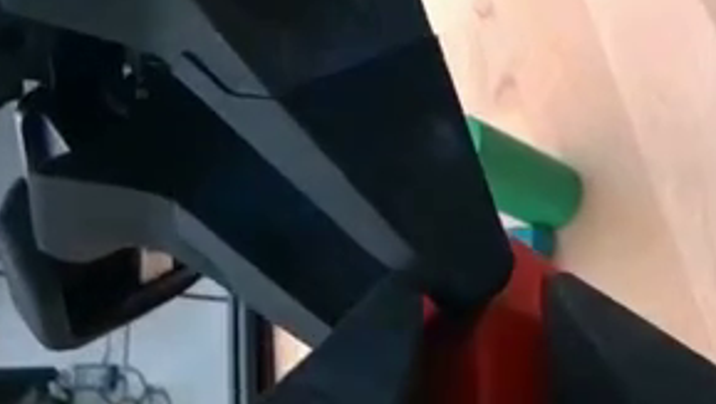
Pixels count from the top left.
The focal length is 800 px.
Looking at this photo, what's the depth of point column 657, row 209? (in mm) 294 millimeters, roughly.
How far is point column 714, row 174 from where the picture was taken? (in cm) About 27.8 centimeters from the camera.
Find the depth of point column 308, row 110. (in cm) I'd say 9.6 centimeters.
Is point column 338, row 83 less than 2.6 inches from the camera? nope
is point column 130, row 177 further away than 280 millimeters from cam nope
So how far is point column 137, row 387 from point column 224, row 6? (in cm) Close to 266.3 centimeters.
